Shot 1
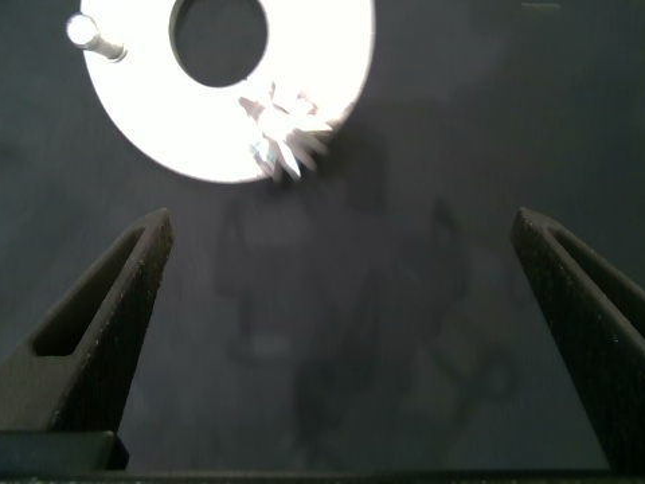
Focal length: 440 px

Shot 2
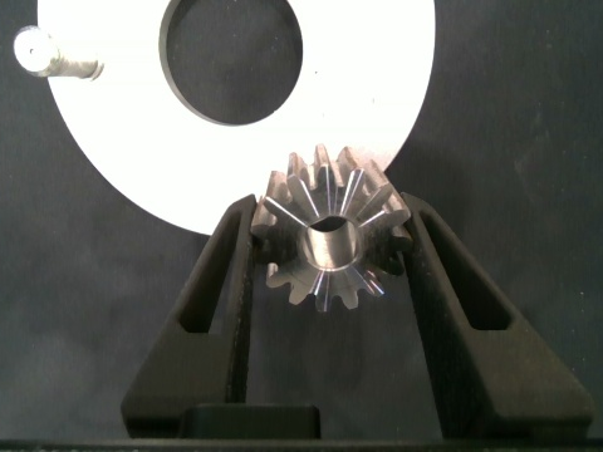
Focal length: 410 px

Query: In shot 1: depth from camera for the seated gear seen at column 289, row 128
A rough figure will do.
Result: Looks like 19 centimeters.
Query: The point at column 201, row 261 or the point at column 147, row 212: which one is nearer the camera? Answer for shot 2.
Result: Going with the point at column 201, row 261.
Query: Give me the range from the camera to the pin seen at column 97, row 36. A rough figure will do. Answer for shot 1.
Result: I'd say 17 centimeters.
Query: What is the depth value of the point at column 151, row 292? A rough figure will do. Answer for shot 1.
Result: Depth: 11 centimeters.
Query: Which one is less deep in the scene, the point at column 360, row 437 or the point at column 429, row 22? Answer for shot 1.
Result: I'd say the point at column 429, row 22.
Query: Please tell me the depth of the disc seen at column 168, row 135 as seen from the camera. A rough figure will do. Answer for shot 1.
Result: About 21 centimeters.
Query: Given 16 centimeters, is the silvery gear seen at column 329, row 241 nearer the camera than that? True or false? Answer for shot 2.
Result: True.
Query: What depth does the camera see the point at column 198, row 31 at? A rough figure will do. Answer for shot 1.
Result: That's 20 centimeters.
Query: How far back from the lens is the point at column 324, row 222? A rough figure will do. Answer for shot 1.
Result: Depth: 22 centimeters.
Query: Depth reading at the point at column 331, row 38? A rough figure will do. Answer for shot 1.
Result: The depth is 19 centimeters.
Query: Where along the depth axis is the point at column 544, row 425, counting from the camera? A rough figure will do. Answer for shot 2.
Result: 6 centimeters or so.
